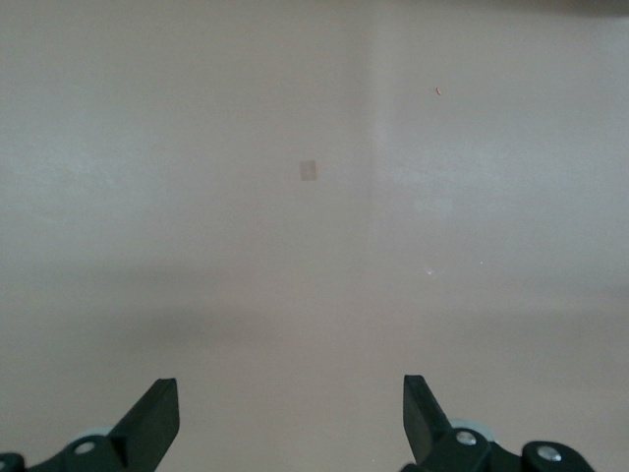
Along the approach direction, how far must the gripper still advance to reach the small pale scrap at (307,166)? (Unit: cm) Say it as you would aloud. Answer: forty-two centimetres
Please tell me if, in the camera image, the end effector must shift up or down to be aimed at the small pale scrap at (307,166). Answer: up
